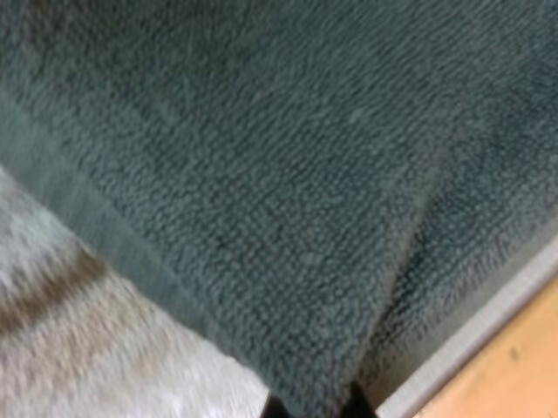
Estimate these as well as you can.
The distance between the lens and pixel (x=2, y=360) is 14 cm.
